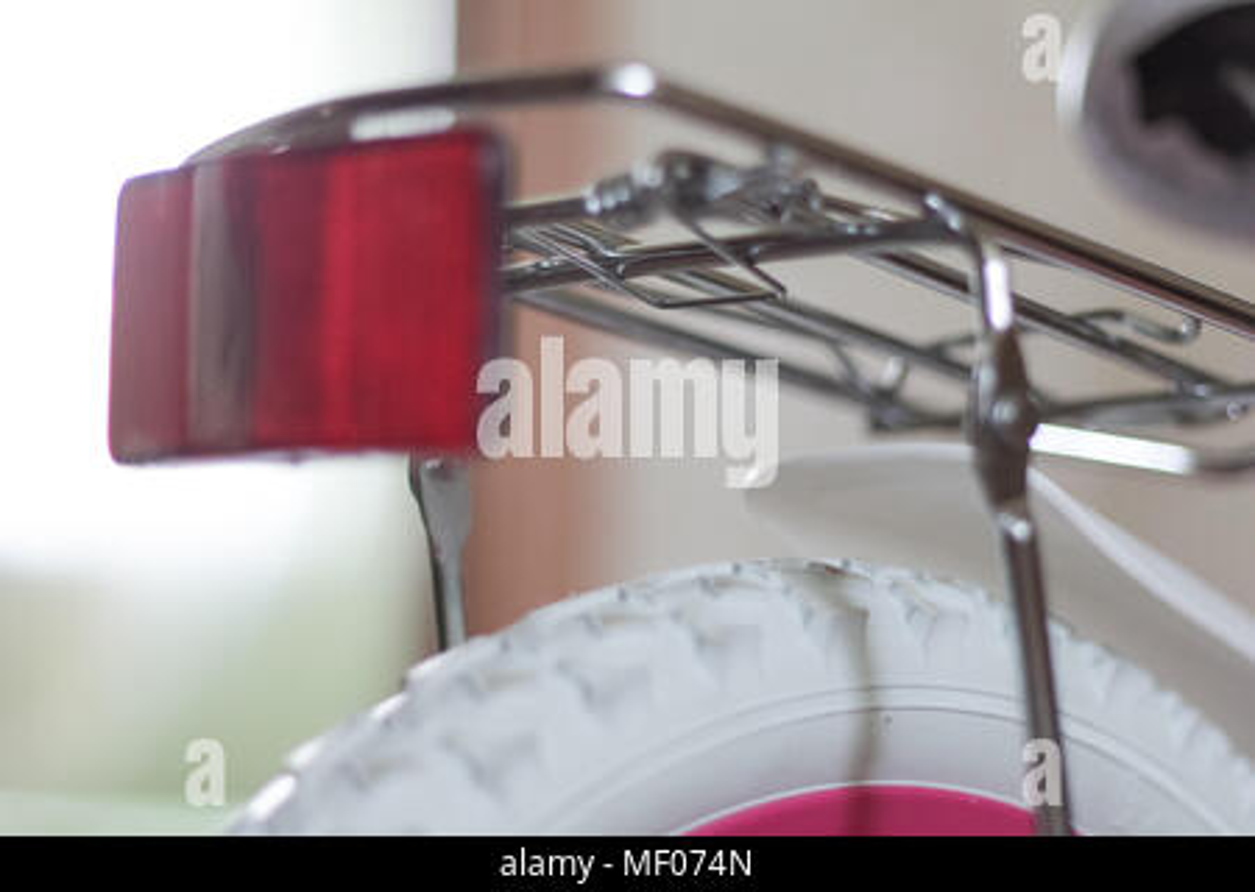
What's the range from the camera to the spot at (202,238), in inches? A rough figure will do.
19 in
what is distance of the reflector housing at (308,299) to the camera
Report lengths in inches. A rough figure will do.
18 in
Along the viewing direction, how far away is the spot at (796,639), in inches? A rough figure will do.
20 in
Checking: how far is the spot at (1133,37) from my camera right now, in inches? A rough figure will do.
18 in
